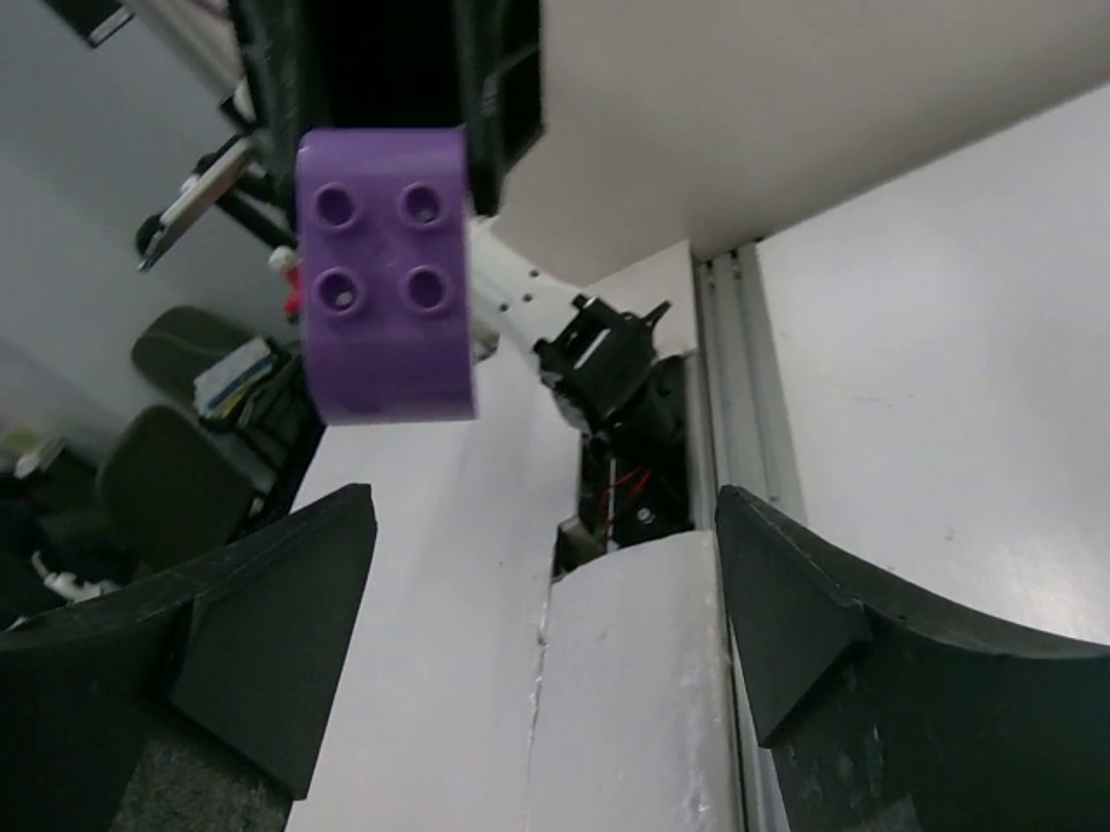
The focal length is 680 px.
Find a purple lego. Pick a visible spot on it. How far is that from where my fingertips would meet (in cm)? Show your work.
Where the fingertips would meet: pixel (543, 498), depth ≈ 14.9 cm
Purple lego: pixel (378, 191), depth ≈ 13.4 cm
Ahead = object depth - fingertip depth = 13.4 - 14.9 = -1.5 cm
Right of the fingertips ≈ -3.2 cm
Down from the fingertips ≈ -6.2 cm
Total distance = √(ahead² + right² + down²) = √((-1.5)² + (-3.2)² + (-6.2)²) = 7.1 cm
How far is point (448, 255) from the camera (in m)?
0.14
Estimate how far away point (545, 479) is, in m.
0.67
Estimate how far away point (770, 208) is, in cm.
74.2
